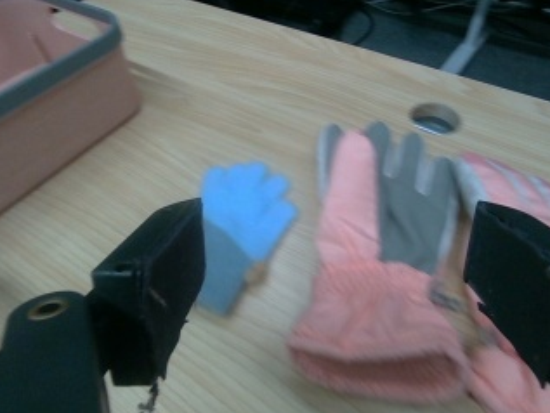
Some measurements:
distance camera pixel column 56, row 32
42.1 cm or so.
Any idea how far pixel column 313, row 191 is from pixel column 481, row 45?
Estimated: 164.9 cm.
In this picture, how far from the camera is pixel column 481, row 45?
155.6 cm from the camera.
